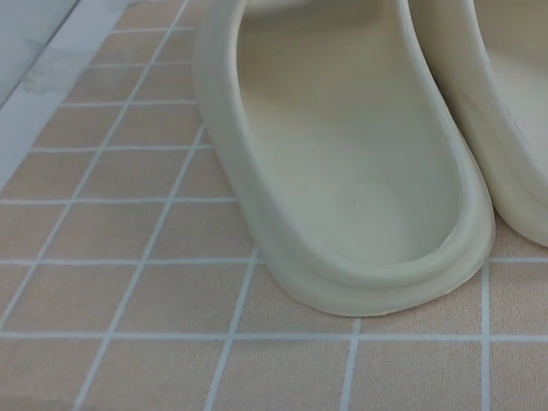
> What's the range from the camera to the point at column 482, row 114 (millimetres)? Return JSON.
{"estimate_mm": 309}
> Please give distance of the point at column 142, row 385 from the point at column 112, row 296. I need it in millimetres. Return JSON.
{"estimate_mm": 54}
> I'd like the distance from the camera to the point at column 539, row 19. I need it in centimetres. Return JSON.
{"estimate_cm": 37.8}
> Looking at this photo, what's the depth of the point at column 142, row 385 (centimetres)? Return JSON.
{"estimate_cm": 29.0}
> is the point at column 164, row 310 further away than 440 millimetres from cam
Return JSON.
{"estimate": false}
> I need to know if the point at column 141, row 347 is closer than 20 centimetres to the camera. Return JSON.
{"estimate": false}
